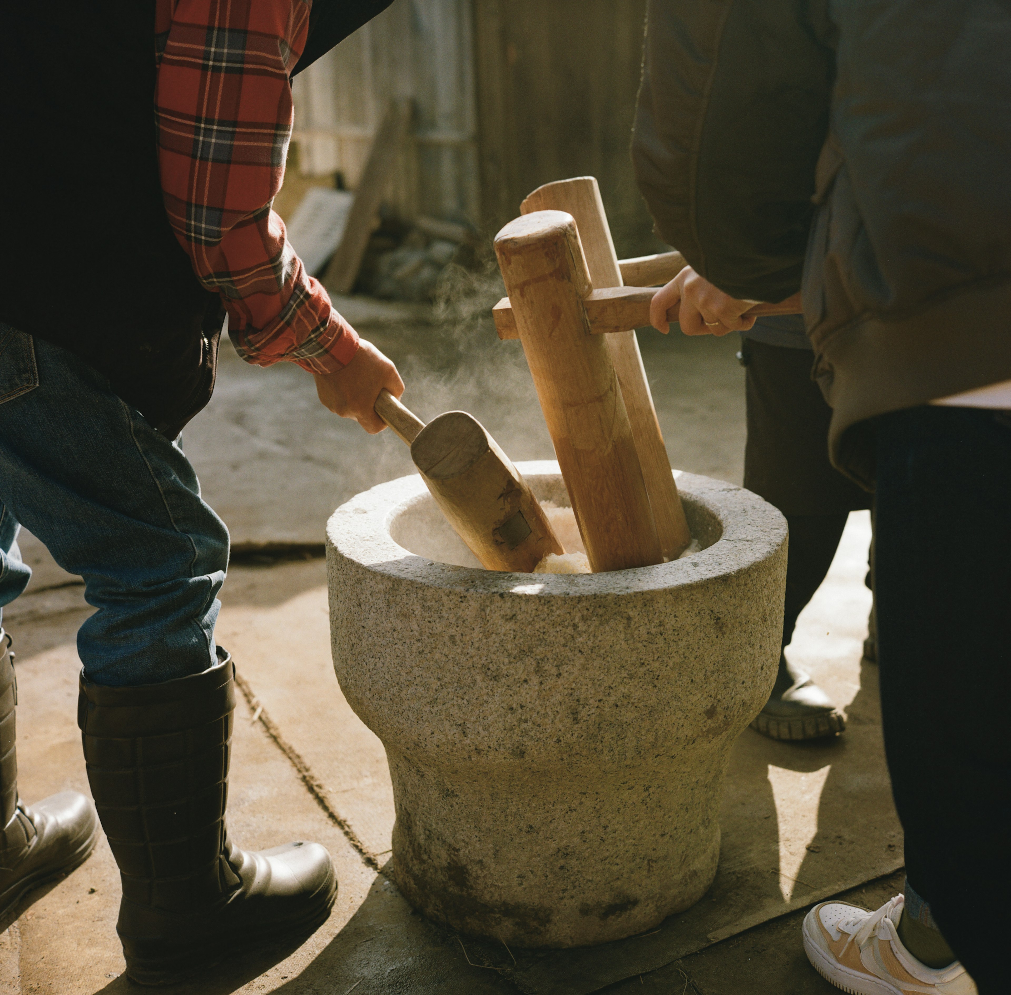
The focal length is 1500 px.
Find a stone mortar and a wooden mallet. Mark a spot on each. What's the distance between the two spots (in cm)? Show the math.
Stone mortar: pixel (553, 708), depth ≈ 161.8 cm
Wooden mallet: pixel (474, 487), depth ≈ 173.6 cm
Difference across the image ≈ 25.5 cm
Depth difference = 173.6 - 161.8 = 11.8 cm
Distance = √(difference across the image² + depth difference²) = √(25.5² + 11.8²) = 28.1 cm
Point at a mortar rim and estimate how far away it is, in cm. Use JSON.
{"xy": [404, 565], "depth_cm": 169.7}
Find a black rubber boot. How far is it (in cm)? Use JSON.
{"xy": [187, 830], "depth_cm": 172.7}
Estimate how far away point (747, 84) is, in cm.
132.0
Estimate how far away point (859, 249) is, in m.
1.269
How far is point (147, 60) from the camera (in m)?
1.510
